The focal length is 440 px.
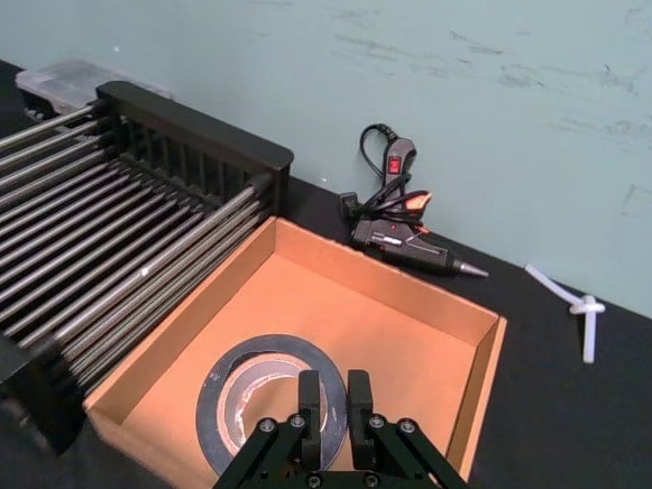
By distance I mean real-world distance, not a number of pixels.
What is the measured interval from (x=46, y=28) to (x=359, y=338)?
1.867 feet

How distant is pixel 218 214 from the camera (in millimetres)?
310

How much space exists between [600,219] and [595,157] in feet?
0.183

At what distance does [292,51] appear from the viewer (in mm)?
410

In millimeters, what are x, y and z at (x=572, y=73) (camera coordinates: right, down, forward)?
(175, -121, 315)

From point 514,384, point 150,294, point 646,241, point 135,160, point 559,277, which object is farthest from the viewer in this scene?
point 135,160

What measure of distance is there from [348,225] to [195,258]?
0.561 ft

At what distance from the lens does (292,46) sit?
0.408 m

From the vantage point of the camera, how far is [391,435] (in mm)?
149

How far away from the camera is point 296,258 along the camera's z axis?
0.390 m

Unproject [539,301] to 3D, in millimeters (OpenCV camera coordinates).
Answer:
(190, 51, 395)

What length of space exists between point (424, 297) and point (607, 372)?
0.156 metres

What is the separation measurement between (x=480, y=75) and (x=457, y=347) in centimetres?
21.2

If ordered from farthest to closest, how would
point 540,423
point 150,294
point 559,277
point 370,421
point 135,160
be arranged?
1. point 135,160
2. point 559,277
3. point 540,423
4. point 150,294
5. point 370,421

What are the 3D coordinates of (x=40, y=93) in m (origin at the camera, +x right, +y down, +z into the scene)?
(-0.318, -0.169, 0.485)

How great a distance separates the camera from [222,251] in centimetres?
34.6

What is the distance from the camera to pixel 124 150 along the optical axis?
0.454 metres

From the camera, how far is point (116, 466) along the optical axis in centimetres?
25.3

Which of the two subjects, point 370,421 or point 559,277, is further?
point 559,277

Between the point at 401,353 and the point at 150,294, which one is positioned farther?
the point at 401,353

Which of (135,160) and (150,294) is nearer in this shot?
(150,294)

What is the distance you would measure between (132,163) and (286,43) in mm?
196

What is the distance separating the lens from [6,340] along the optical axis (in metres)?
0.209
